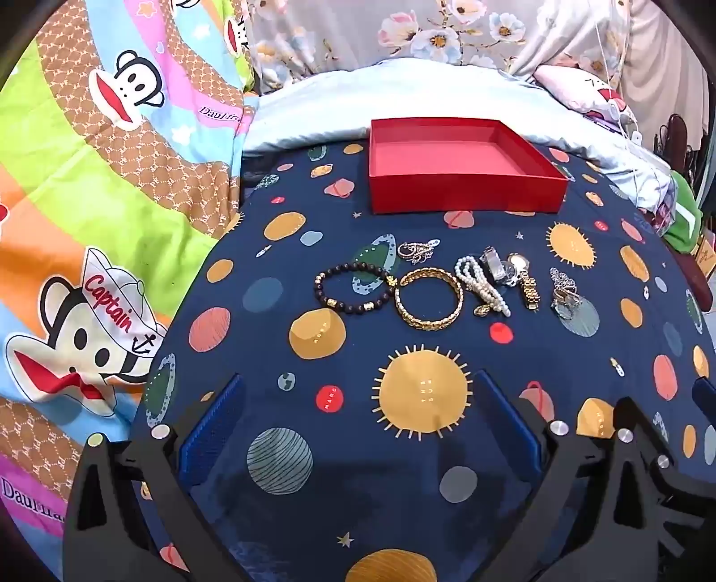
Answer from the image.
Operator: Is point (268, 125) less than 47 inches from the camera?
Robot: yep
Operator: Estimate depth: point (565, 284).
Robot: 20.8 centimeters
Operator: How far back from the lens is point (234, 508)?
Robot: 12.8 centimeters
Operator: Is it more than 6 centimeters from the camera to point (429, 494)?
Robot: yep
